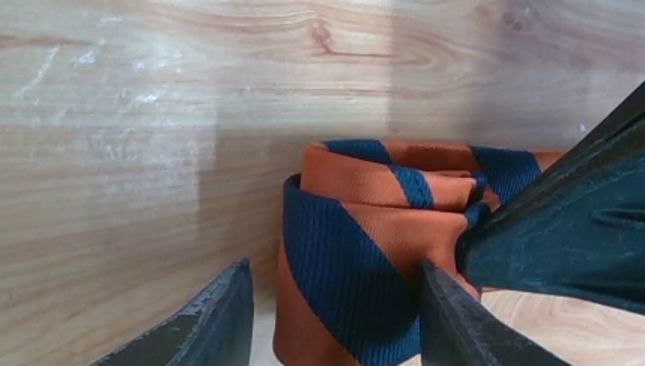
Measured in 3D, the distance from point (227, 324) to point (23, 6) is 7.3 centimeters.
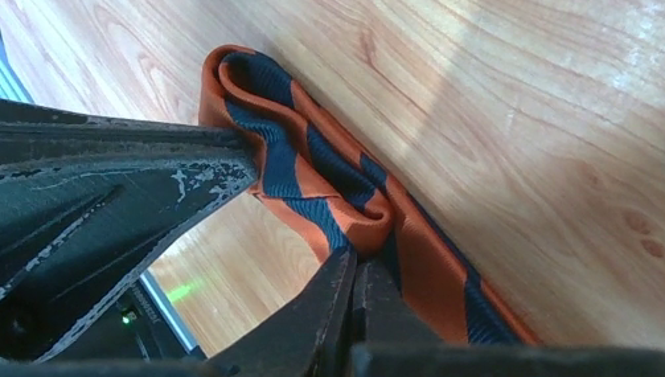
Measured in 3D, the distance from point (221, 73) to point (333, 142) is 3.8 centimeters.
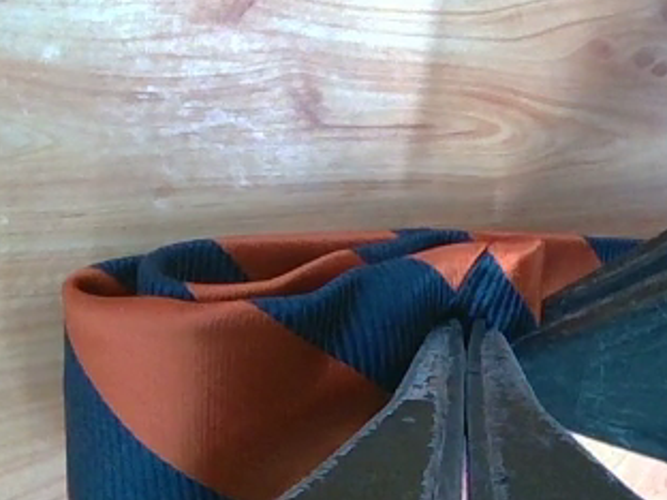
Measured in 3D, the distance from point (351, 261) to point (82, 419) is 4.4 centimeters.
